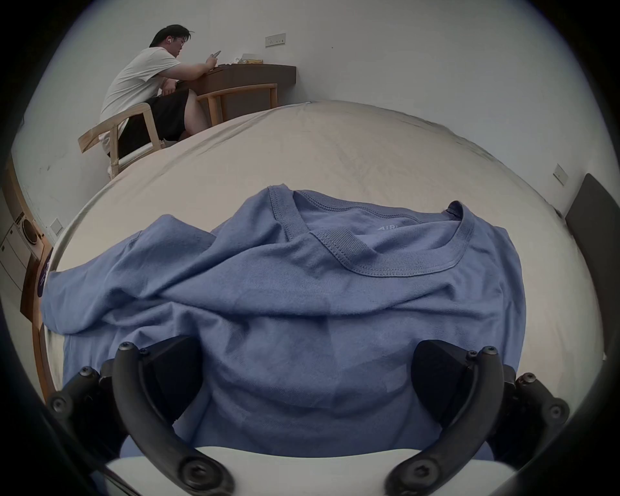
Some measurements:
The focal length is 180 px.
camera distance difference the spot at (308, 118) vs the spot at (361, 407): 32.3 centimeters
camera range to the spot at (368, 243): 15.2 centimeters
depth at the spot at (424, 379): 8.7 centimeters
